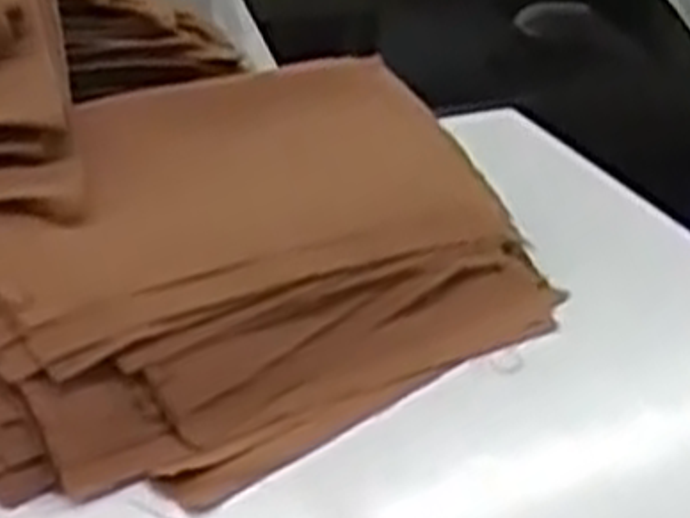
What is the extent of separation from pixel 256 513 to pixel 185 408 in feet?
0.14

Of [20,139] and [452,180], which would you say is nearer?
[20,139]

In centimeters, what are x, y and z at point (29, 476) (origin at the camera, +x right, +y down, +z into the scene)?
(-9.8, 6.8, 45.6)

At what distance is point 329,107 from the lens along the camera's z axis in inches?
23.15

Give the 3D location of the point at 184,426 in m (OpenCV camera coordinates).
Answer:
(-0.053, 0.055, 0.478)

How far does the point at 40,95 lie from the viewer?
519mm

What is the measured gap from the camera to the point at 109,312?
1.559 feet

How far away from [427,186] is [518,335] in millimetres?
72

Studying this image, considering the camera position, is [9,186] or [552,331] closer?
[9,186]

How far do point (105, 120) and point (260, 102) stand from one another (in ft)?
0.23

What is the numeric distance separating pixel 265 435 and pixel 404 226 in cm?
10.9

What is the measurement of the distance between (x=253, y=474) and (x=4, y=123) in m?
0.15

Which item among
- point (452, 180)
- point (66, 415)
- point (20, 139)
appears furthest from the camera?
point (452, 180)

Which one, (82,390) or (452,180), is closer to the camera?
(82,390)

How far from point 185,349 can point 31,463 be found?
6.3cm

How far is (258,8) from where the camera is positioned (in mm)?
947

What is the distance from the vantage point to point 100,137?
0.53 metres

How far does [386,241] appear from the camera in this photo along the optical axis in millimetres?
541

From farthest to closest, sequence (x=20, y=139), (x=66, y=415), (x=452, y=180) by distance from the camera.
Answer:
(x=452, y=180), (x=20, y=139), (x=66, y=415)

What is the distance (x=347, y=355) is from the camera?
0.52 meters

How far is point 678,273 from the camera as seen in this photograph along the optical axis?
613 mm

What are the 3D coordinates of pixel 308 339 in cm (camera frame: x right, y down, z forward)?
(-1.3, 2.9, 51.2)

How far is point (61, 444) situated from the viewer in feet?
1.51
